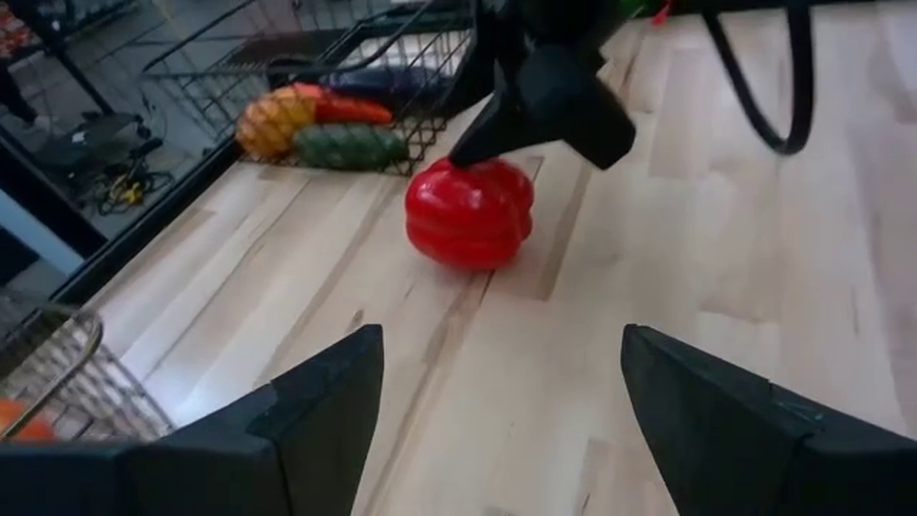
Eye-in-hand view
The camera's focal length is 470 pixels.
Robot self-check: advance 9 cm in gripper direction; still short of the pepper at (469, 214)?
Yes

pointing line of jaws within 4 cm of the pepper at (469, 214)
Yes

